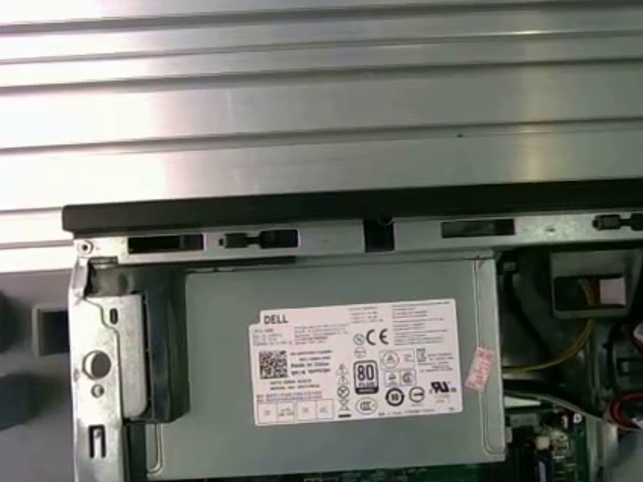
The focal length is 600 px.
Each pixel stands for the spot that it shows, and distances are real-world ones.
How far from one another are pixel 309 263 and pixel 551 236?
88mm

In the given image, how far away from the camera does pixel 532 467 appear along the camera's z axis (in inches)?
13.13

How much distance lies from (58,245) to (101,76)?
0.111m

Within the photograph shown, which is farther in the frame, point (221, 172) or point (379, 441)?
point (221, 172)

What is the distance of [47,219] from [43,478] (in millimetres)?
161

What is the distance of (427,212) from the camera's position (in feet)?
0.703

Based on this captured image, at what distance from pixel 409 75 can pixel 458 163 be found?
0.214 feet

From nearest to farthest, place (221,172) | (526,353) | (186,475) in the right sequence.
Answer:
(186,475) < (526,353) < (221,172)

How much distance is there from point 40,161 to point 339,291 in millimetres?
260

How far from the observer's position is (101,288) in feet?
0.695

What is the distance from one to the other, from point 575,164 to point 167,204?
11.16 inches

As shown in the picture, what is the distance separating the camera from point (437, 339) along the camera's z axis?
22.0cm

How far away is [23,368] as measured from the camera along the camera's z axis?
36.9cm

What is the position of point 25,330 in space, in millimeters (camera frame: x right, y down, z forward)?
(-184, 56, 372)

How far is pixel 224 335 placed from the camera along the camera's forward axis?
8.67 inches

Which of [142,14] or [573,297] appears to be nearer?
[573,297]

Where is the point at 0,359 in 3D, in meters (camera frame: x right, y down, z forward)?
(-0.198, 0.073, 0.369)

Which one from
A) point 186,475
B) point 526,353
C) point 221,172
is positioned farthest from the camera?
point 221,172

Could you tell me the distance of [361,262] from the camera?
222mm

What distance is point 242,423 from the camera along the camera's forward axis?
217 millimetres

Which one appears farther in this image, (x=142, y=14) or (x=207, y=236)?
(x=142, y=14)

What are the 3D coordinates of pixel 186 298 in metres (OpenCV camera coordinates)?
(-0.050, 0.021, 0.221)

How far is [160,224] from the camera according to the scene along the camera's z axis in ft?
0.696
